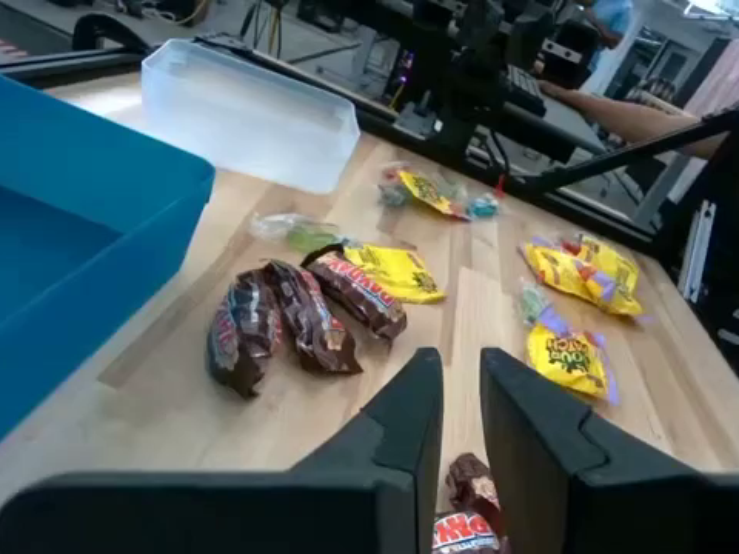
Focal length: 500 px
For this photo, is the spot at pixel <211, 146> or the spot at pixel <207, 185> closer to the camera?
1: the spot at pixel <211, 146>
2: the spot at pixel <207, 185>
2

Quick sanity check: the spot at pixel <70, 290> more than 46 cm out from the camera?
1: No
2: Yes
1

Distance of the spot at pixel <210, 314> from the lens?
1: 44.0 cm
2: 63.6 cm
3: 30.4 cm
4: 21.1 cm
3

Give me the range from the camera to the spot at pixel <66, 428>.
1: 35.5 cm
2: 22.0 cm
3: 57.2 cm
2

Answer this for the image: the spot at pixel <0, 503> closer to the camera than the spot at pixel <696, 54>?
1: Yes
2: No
1

